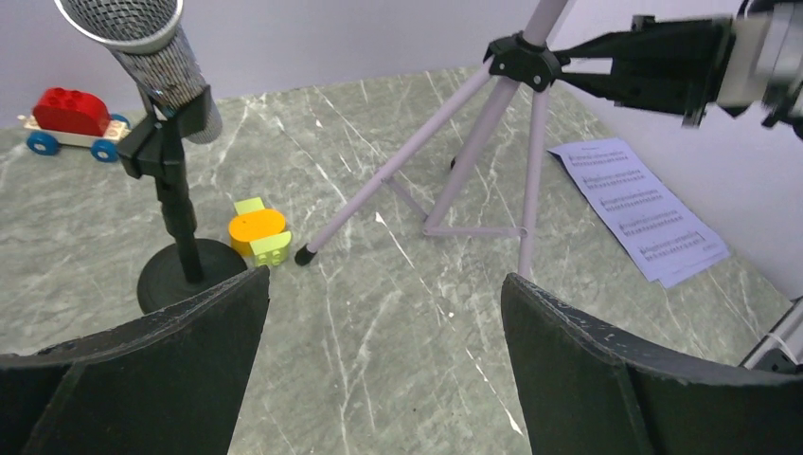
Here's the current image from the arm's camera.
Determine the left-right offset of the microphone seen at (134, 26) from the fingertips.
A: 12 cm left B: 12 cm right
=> A
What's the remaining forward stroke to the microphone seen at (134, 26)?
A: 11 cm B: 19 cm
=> A
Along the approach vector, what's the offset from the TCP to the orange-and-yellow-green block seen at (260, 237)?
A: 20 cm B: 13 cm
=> A
